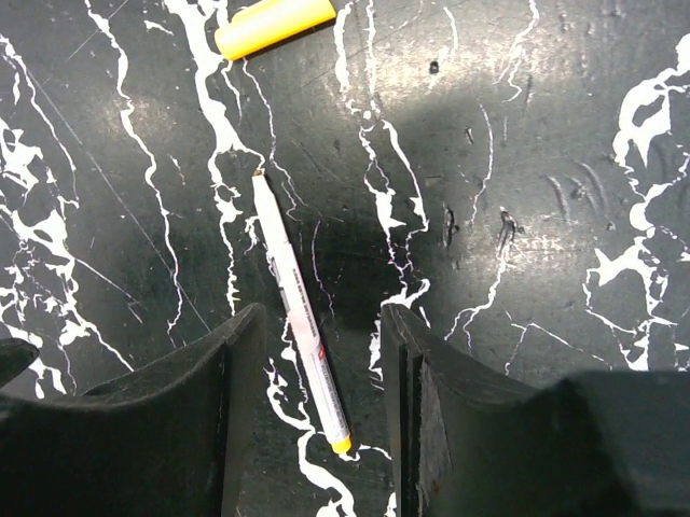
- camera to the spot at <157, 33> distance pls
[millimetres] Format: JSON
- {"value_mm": 158}
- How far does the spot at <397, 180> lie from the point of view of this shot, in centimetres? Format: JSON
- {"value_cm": 16}
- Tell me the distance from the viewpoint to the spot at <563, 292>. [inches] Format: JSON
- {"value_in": 6}
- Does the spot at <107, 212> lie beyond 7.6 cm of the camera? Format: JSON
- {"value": true}
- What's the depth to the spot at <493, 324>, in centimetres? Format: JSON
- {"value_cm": 17}
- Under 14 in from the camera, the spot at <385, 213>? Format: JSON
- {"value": true}
